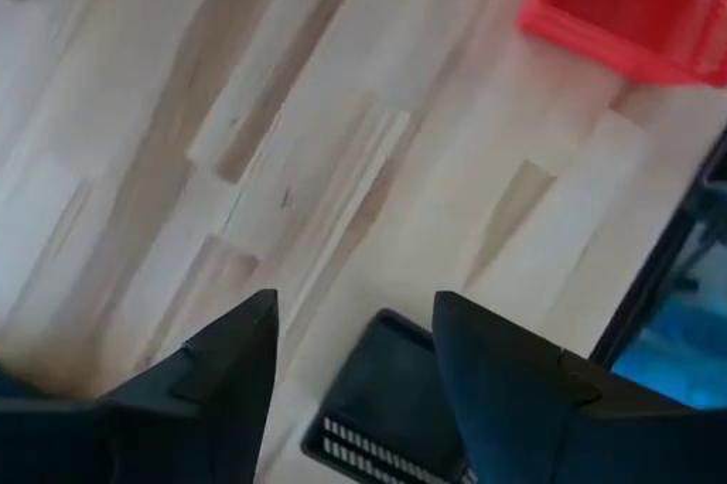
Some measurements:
Q: Can you confirm the red basket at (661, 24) lies to the right of the end effector? Return a boolean.
A: True
Q: As seen by the hand camera, should the hand move up or down to line up on the red basket?
A: Up.
Q: How far ahead along the tool axis is the red basket from the TCP?
A: 0.306 meters.
